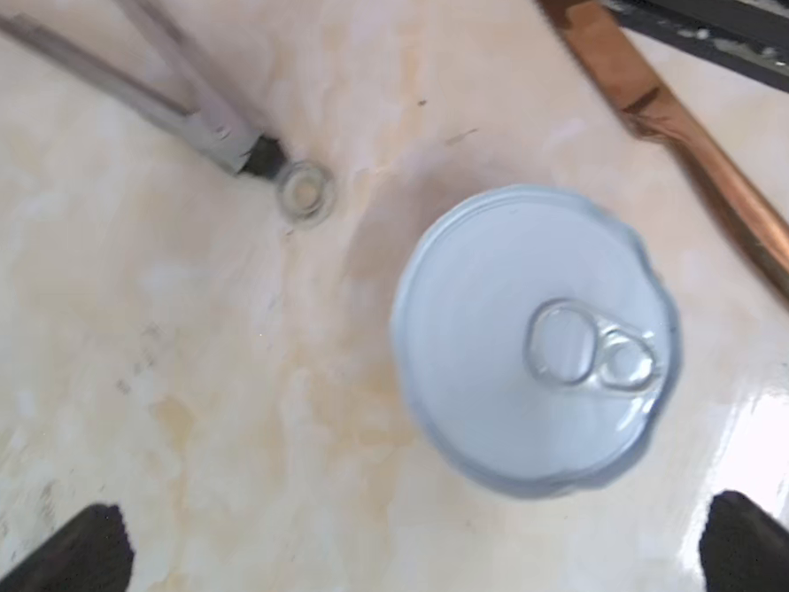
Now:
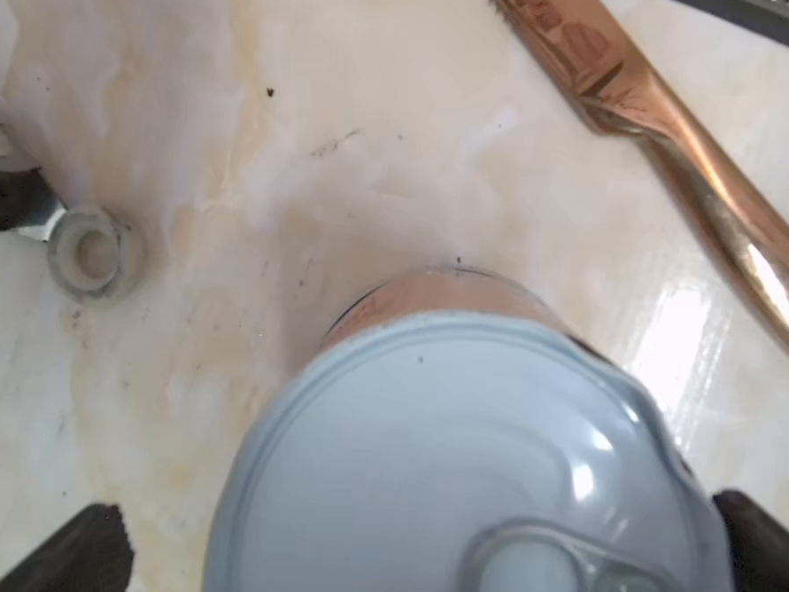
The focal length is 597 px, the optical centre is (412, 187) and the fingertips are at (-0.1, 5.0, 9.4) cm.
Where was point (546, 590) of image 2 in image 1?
[578, 341]
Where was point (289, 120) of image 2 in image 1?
[433, 121]
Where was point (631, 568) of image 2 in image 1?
[627, 333]
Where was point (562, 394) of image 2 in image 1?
[593, 237]
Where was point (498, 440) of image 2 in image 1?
[553, 259]
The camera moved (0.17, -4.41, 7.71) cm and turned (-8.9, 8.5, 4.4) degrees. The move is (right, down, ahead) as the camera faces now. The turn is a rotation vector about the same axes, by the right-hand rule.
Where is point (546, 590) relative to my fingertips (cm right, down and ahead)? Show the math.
Same point in image 1: (578, 341)
Lens distortion: small
Corrected for the turn = (578, 341) rotated by (8.9, -8.5, -4.4) degrees = (490, 233)
Parallax in y = 233 - 590 = -357 px
Pixels from centre = 233 - 187 = 46 px
Depth = (focal length * move down - pixels from centre * move ahead) / parallax = (597 * (-4.41) - 46 * 7.71) / (-357) = (-2632.77 - 354.66) / (-357) = -2987.43 / (-357) = 8.4 cm
Right of the camera: about 1.9 cm
Down from the camera: about 5.3 cm
From the fingertips = (right, down, depth) - fingertips = (1.9, 5.3, 8.4) - (-0.1, 5.0, 9.4) = (2.0, 0.3, -1.0) cm
Between the fingers? yes
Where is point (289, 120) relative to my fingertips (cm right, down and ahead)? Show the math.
Same point in image 1: (433, 121)
Lens distortion: small
Corrected for the turn = (433, 121) rotated by (8.9, -8.5, -4.4) degrees = (334, 26)
Parallax in y = 26 - 120 = -94 px
Pixels from centre = 26 - 187 = -161 px
Depth = (focal length * move down - pixels from centre * move ahead) / parallax = (597 * (-4.41) - (-161) * 7.71) / (-94) = (-2632.77 - (-1241.31)) / (-94) = -1391.46 / (-94) = 14.8 cm
Right of the camera: about -3.0 cm
Down from the camera: about -1.5 cm
From the fingertips = (right, down, depth) - fingertips = (-3.0, -1.5, 14.8) - (-0.1, 5.0, 9.4) = (-2.9, -6.5, 5.4) cm
Between the fingers? no
